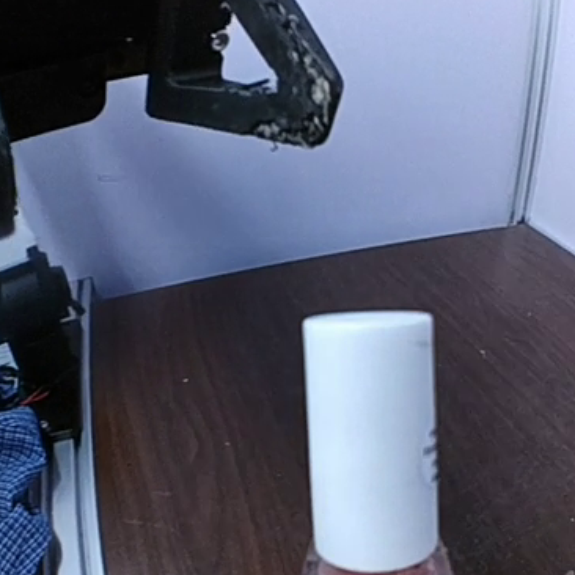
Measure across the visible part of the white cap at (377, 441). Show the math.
Physical span ≈ 1.4 cm
Edges: (309, 444), (435, 440)
Span in pixels = √((435 - 309)² + (444 - 440)²) = 126 px
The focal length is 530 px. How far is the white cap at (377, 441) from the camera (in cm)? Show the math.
Depth = focal length · physical span / span in pixels = 530 · 1.4 / 126 = 5.9 cm
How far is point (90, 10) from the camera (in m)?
0.11
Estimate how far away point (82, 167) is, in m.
0.59
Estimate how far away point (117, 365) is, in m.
0.54
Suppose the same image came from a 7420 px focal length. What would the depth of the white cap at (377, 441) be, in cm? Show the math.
Depth = focal length · physical span / span in pixels = 7420 · 1.4 / 126 = 82.4 cm
